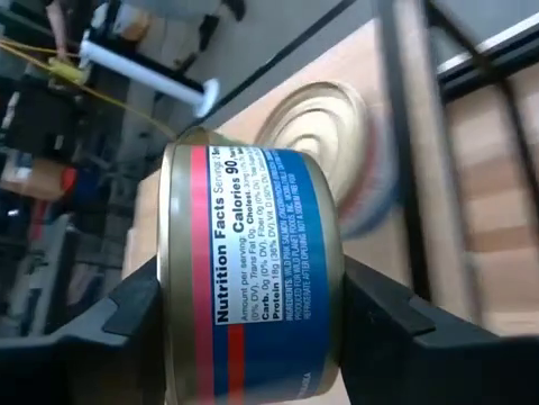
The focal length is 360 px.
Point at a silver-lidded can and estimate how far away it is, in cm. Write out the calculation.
Location: (250, 270)
Edge pixels: (159, 274), (343, 272)
Span in the image = sqrt((343 - 159)**2 + (274 - 272)**2) = 184 px
Physical span ~ 4.3 cm
Distance from the camera = focal length * physical span / span in the image = 360 * 4.3 / 184 = 8.4 cm
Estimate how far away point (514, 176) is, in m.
0.28
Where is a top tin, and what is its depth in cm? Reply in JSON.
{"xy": [316, 124], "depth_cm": 19.9}
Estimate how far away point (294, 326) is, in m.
0.08
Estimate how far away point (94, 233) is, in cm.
302.9
